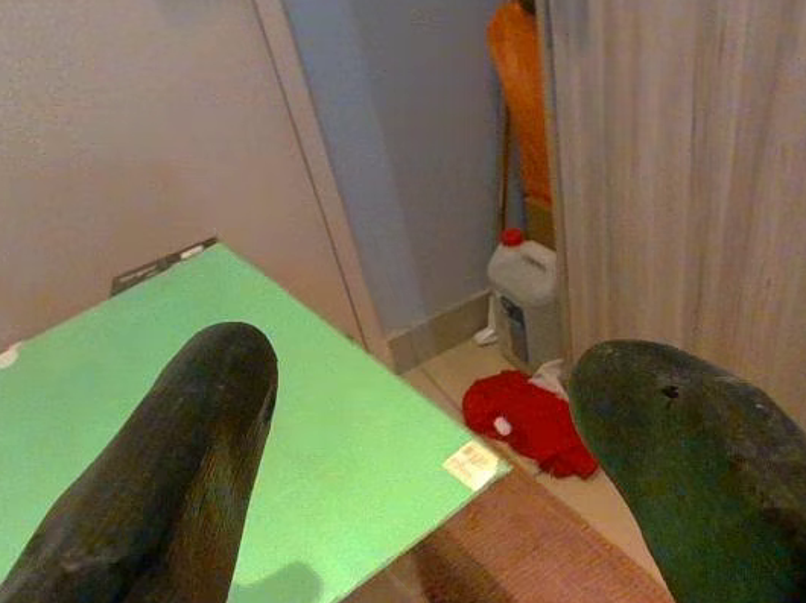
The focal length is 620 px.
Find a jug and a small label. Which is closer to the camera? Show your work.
Jug: pixel (523, 298), depth ~ 106.4 cm
Small label: pixel (473, 464), depth ~ 37.2 cm
Comparison: 37.2 < 106.4
Closer to the camera: small label
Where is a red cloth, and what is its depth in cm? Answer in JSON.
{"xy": [533, 418], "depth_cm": 107.9}
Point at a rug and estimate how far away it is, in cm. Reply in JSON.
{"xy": [554, 584], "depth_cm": 88.0}
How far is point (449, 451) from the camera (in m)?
0.38
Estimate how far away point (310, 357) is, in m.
0.50
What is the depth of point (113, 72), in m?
0.87
